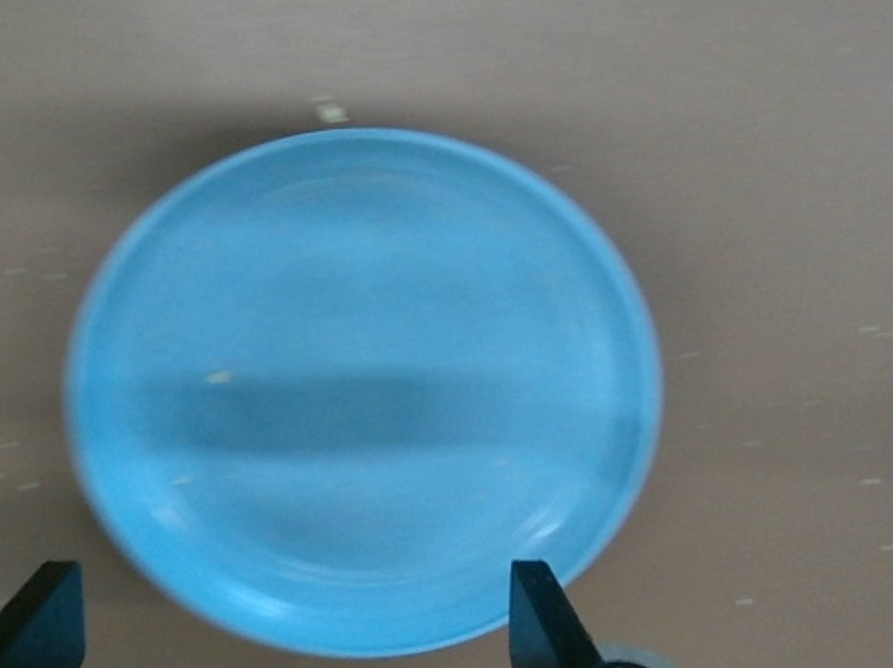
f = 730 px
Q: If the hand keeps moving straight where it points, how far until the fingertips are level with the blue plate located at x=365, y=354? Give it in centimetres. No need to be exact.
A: Around 10 centimetres forward.
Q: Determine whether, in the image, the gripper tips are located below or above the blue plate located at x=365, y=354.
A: The gripper tips appear below the blue plate located at x=365, y=354 in the image.
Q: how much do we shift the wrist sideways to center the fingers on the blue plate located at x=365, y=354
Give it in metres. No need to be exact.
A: Something like 0.02 metres to the right.
